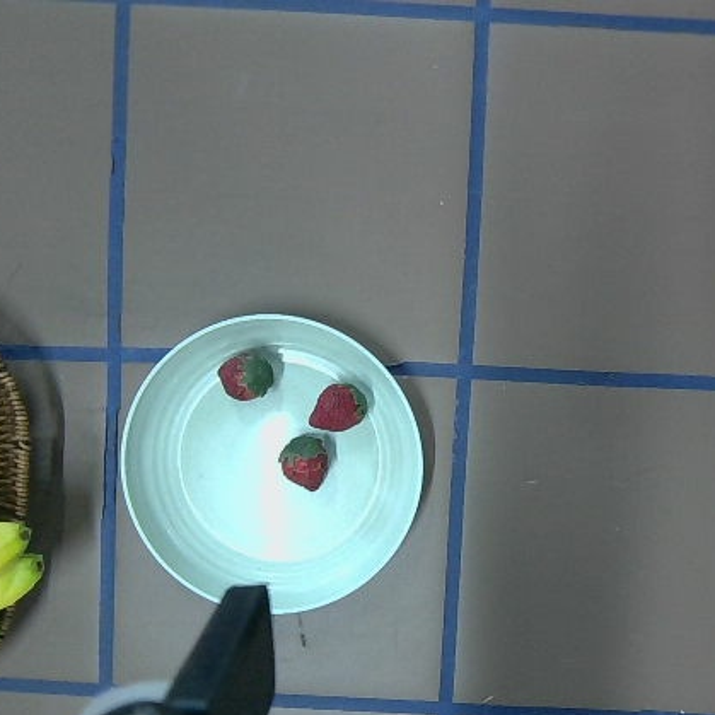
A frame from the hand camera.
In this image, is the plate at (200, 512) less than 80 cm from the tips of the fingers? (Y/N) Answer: Y
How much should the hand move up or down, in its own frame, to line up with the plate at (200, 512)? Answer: down: 11.2 cm
